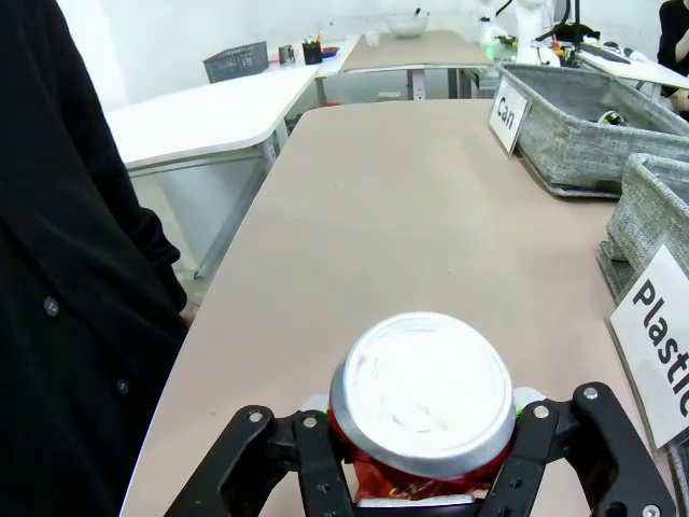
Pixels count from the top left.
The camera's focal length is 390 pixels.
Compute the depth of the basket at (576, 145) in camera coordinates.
32.4 centimetres
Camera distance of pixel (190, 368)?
26.5 centimetres
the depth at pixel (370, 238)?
35.7 centimetres
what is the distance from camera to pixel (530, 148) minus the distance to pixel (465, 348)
29.9 centimetres
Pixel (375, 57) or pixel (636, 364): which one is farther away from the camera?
Pixel (375, 57)
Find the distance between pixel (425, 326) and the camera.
11.0 centimetres
